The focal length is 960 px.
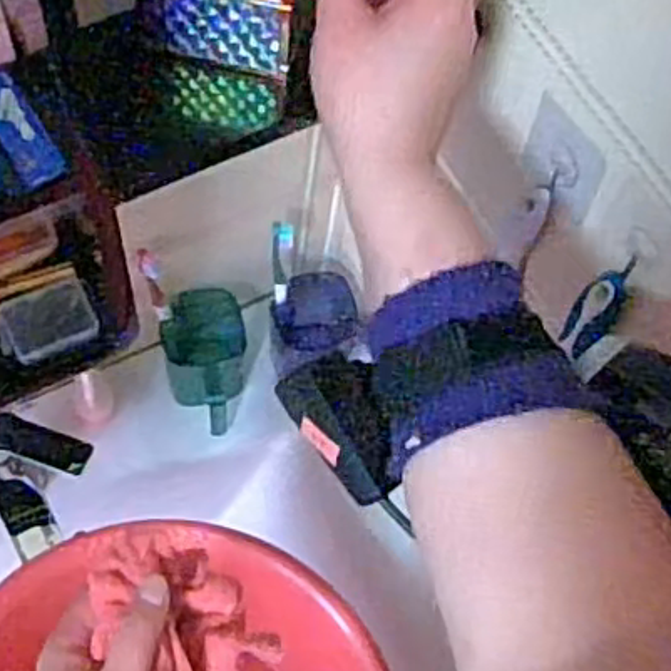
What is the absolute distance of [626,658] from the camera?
0.327m

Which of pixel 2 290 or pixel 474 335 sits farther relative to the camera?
pixel 2 290

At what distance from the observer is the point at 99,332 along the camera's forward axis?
0.639 metres

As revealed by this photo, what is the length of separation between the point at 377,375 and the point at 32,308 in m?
0.317

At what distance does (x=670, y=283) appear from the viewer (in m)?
0.511

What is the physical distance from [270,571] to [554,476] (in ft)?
1.427

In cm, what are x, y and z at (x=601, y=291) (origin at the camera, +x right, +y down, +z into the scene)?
(14.5, -2.3, 55.3)

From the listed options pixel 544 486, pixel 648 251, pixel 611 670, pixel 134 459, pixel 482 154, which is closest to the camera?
pixel 611 670

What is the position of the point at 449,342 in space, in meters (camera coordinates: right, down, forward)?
(0.046, 0.003, 0.400)

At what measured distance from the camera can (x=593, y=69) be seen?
510 millimetres

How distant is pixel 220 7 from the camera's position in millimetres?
520

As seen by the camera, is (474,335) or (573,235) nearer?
(474,335)

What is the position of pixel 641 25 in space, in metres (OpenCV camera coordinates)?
(0.138, -0.140, 0.473)

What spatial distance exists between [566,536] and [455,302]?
0.103m

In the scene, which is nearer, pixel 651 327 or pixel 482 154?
pixel 651 327

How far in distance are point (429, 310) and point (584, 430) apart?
77mm

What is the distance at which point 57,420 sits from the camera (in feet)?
2.894

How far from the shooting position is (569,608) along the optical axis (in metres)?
0.345

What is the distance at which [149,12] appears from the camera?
0.516 meters

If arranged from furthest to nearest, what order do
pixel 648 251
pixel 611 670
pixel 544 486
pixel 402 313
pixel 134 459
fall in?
pixel 134 459 > pixel 648 251 > pixel 402 313 > pixel 544 486 > pixel 611 670

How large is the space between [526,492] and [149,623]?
7.51 inches

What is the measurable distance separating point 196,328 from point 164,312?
0.033 m

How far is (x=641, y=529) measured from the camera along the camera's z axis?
359mm
